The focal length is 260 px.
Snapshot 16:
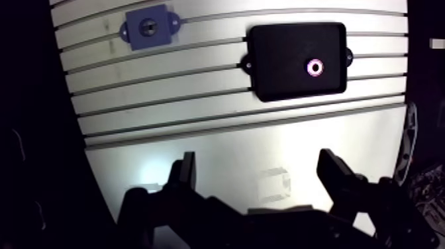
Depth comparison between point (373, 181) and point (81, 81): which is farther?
point (373, 181)
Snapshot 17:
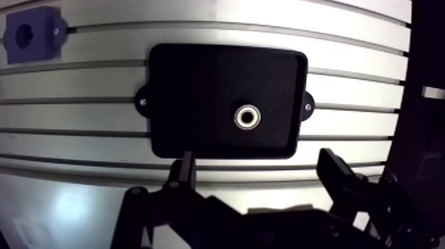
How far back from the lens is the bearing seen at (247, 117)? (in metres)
0.335 m
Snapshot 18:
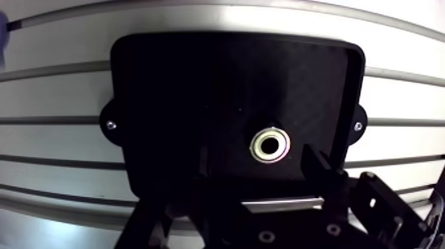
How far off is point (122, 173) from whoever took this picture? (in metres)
0.242 m
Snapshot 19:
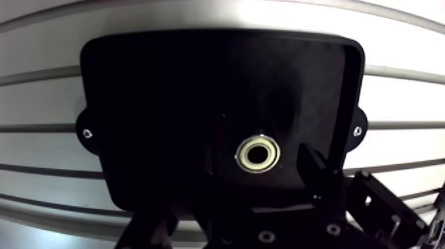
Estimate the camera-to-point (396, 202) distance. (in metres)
0.099 m
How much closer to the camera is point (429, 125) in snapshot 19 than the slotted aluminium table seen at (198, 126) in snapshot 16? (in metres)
0.328 m
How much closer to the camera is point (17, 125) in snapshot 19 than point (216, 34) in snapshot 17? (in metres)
0.104 m
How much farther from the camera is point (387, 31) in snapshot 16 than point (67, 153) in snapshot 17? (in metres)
0.098 m
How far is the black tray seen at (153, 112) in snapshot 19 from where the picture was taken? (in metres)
0.186 m
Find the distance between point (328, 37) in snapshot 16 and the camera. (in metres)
0.455 m
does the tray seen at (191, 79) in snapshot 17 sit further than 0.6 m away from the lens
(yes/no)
no
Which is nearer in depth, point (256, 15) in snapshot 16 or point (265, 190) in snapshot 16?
point (256, 15) in snapshot 16
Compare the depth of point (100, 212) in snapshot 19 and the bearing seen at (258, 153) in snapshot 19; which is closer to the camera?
the bearing seen at (258, 153) in snapshot 19
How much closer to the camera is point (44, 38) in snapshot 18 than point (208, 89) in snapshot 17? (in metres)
0.143 m
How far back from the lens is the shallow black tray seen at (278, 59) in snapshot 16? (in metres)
0.473 m
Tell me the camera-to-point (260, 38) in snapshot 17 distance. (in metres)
0.309 m
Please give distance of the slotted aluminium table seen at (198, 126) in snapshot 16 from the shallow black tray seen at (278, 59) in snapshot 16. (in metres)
0.212 m
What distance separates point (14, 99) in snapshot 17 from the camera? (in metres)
0.319 m
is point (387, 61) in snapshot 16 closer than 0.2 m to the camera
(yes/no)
no
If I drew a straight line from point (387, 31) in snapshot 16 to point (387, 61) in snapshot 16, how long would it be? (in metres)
0.073 m
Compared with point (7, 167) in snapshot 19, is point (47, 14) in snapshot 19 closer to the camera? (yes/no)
yes
